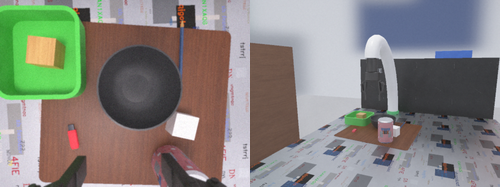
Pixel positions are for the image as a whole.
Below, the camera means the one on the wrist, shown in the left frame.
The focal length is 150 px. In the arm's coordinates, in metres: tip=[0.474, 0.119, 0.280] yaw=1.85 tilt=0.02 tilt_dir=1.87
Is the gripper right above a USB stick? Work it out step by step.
USB stick: at (73, 137)
Spot straight below the gripper: (121, 122)
Gap right in the picture: about -0.101 m
Gap up in the picture: about -0.027 m
Picture right, in the arm's axes = (cos(yaw), sin(yaw)) = (cos(1.85), sin(1.85)) = (-0.276, 0.961)
Picture up, in the arm's axes = (-sin(yaw), cos(yaw)) = (-0.961, -0.276)
Move = gap right * picture right + gap up * picture up = -0.101 * (-0.276, 0.961) + (-0.027) * (-0.961, -0.276) = (0.054, -0.090) m
New position = tip + move = (0.474, 0.119) + (0.054, -0.090) = (0.528, 0.029) m
Distance to move = sqrt(0.054^2 + (-0.090)^2) = 0.105 m
Lined up (within 0.02 m)? 0.105 >= 0.02, so no
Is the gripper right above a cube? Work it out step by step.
Cube: at (182, 125)
Spot straight below the gripper: (121, 122)
Gap right in the picture: about 0.116 m
Gap up in the picture: about -0.001 m
Picture right, in the arm's axes = (cos(yaw), sin(yaw)) = (cos(1.85), sin(1.85)) = (-0.276, 0.961)
Picture up, in the arm's axes = (-sin(yaw), cos(yaw)) = (-0.961, -0.276)
Move = gap right * picture right + gap up * picture up = 0.116 * (-0.276, 0.961) + (-0.001) * (-0.961, -0.276) = (-0.031, 0.112) m
New position = tip + move = (0.474, 0.119) + (-0.031, 0.112) = (0.443, 0.231) m
Distance to move = sqrt((-0.031)^2 + 0.112^2) = 0.116 m
Lined up (within 0.02 m)? 0.116 >= 0.02, so no
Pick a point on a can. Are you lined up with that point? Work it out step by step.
Can: at (180, 160)
Spot straight below the gripper: (121, 122)
Gap right in the picture: about 0.100 m
Gap up in the picture: about -0.051 m
Picture right, in the arm's axes = (cos(yaw), sin(yaw)) = (cos(1.85), sin(1.85)) = (-0.276, 0.961)
Picture up, in the arm's axes = (-sin(yaw), cos(yaw)) = (-0.961, -0.276)
Move = gap right * picture right + gap up * picture up = 0.100 * (-0.276, 0.961) + (-0.051) * (-0.961, -0.276) = (0.021, 0.110) m
New position = tip + move = (0.474, 0.119) + (0.021, 0.110) = (0.495, 0.229) m
Distance to move = sqrt(0.021^2 + 0.110^2) = 0.112 m
Lined up (within 0.02 m)? 0.112 >= 0.02, so no
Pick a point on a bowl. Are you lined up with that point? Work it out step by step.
Bowl: at (139, 87)
Spot straight below the gripper: (121, 122)
Gap right in the picture: about 0.040 m
Gap up in the picture: about 0.074 m
Picture right, in the arm's axes = (cos(yaw), sin(yaw)) = (cos(1.85), sin(1.85)) = (-0.276, 0.961)
Picture up, in the arm's axes = (-sin(yaw), cos(yaw)) = (-0.961, -0.276)
Move = gap right * picture right + gap up * picture up = 0.040 * (-0.276, 0.961) + 0.074 * (-0.961, -0.276) = (-0.082, 0.018) m
New position = tip + move = (0.474, 0.119) + (-0.082, 0.018) = (0.392, 0.137) m
Distance to move = sqrt((-0.082)^2 + 0.018^2) = 0.084 m
Lined up (within 0.02 m)? 0.084 >= 0.02, so no
